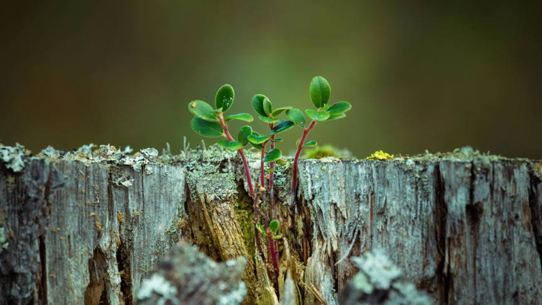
the young shoot at (316, 117) tip-to-tip length - 9.4 centimeters
the plant stem at (250, 186) longest visible dimension - 8.1 centimeters
the green sprout at (270, 156) distance from viewpoint - 18.1 centimeters
gripper opening for the young shoot at (316, 117) - 3.0 centimeters
